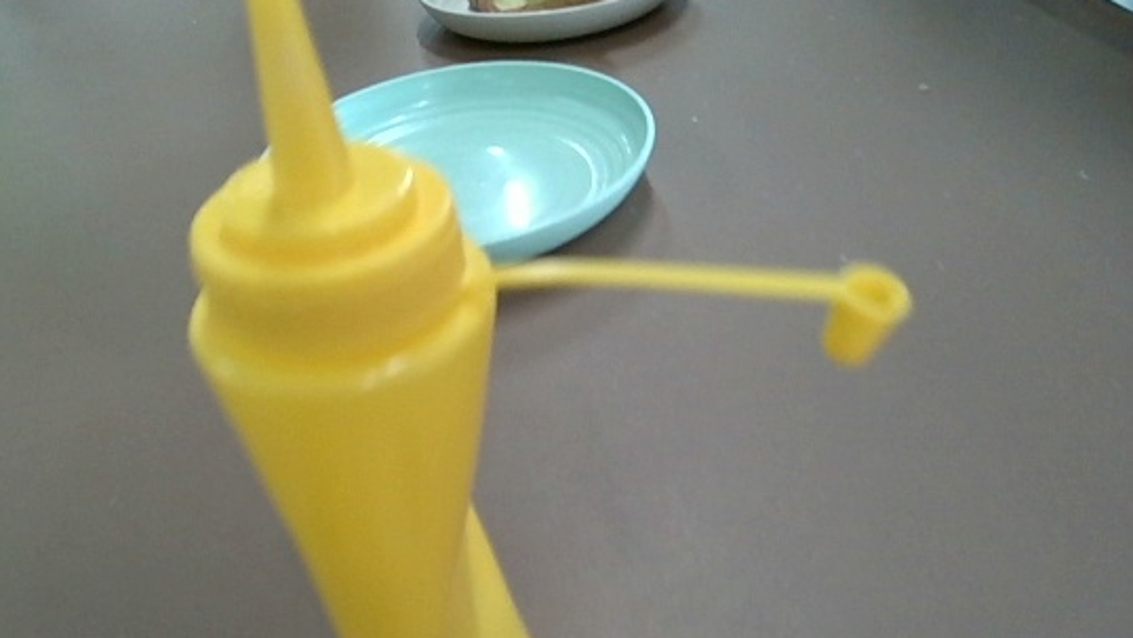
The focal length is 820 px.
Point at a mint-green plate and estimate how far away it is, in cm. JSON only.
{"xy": [538, 144], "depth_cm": 42.7}
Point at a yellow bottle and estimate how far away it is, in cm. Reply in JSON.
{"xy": [342, 323], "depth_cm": 10.1}
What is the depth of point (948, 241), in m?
0.335
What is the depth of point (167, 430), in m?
0.310
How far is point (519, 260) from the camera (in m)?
0.342
